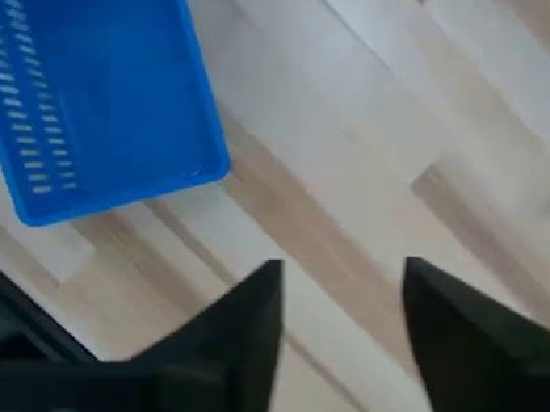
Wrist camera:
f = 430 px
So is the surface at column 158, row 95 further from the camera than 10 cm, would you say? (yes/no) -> yes
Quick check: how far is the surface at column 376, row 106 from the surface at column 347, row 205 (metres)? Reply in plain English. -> The real-world distance between the surface at column 376, row 106 and the surface at column 347, row 205 is approximately 0.069 m.
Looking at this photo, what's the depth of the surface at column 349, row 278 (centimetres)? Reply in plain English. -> The range from the camera to the surface at column 349, row 278 is 28.9 cm.
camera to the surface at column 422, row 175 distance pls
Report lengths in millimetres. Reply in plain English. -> The surface at column 422, row 175 sits 284 mm from the camera.
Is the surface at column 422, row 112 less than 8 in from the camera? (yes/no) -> no
